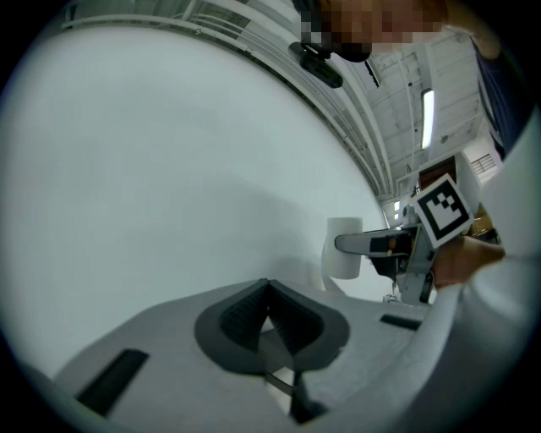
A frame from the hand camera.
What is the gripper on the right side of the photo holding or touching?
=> A white cylinder
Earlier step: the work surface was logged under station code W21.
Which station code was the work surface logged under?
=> The work surface was logged under station code W21.
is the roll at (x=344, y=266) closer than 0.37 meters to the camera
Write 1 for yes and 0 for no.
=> 1
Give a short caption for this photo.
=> Two grippers at a white work surface
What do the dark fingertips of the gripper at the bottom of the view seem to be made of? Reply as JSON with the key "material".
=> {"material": "rubber or plastic"}
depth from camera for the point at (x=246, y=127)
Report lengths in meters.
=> 0.317 meters
